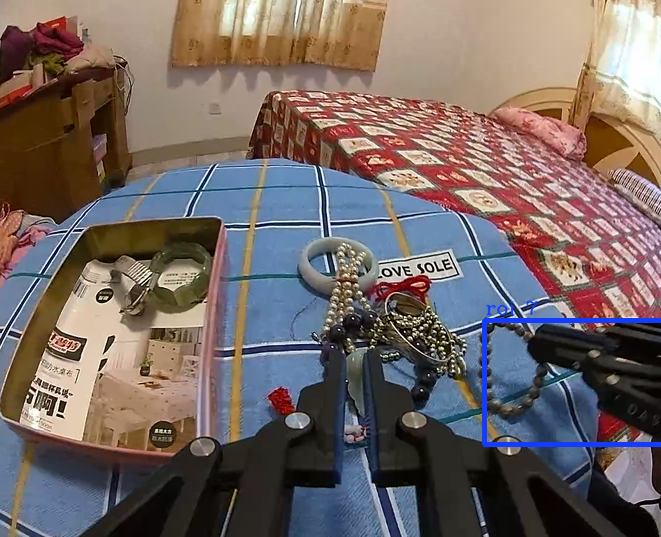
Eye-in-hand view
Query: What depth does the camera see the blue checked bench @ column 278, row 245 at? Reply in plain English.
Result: The estimated depth of the blue checked bench @ column 278, row 245 from the camera is 0.304 metres.
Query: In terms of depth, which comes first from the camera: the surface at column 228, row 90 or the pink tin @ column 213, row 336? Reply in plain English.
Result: Between the surface at column 228, row 90 and the pink tin @ column 213, row 336, the one that comes first in depth is the pink tin @ column 213, row 336.
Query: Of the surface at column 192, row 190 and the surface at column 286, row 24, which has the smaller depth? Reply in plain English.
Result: Comparing the surface at column 192, row 190 with the surface at column 286, row 24, the nearer to the camera is the surface at column 192, row 190.
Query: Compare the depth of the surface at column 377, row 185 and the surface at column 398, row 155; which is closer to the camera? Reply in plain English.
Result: Looking at the surface at column 377, row 185 and the surface at column 398, row 155, what sits nearer the lens is the surface at column 377, row 185.
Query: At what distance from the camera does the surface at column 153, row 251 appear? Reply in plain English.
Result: From the lens, the surface at column 153, row 251 is about 0.258 metres away.
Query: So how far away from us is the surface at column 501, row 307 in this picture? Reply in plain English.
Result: Measured from the camera, the surface at column 501, row 307 is 0.248 metres away.
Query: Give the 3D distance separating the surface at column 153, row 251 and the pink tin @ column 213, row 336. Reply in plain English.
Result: A straight line from the surface at column 153, row 251 to the pink tin @ column 213, row 336 would be 0.144 metres long.
